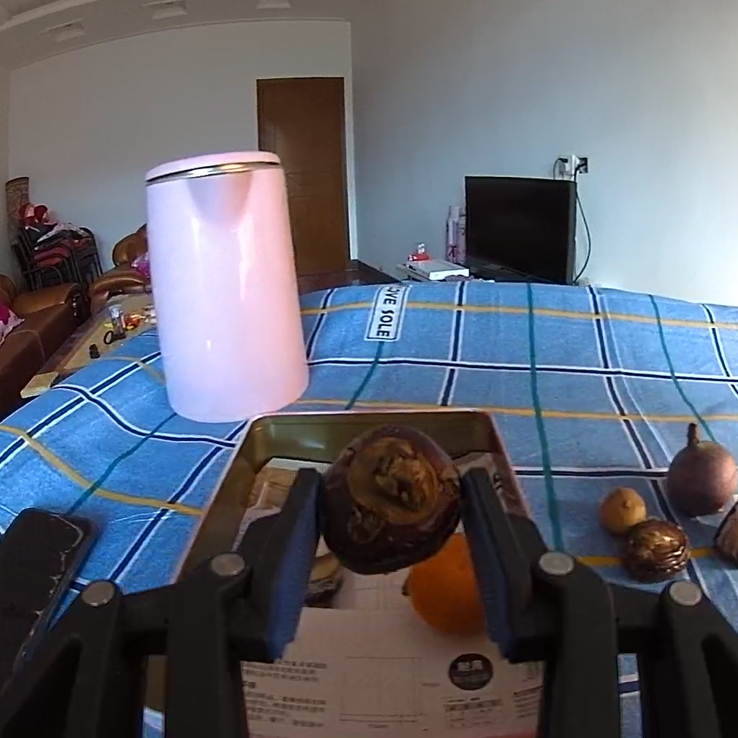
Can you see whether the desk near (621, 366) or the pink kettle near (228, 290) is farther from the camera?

Looks like the desk.

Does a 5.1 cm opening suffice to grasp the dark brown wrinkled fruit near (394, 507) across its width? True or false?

true

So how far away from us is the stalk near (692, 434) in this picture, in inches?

8.9 in.

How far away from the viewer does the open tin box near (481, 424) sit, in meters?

Roughly 0.267 m.

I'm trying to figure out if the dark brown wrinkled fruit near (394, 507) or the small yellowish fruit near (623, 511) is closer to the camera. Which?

The dark brown wrinkled fruit is closer.

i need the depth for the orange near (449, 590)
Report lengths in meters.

0.164 m from the camera.

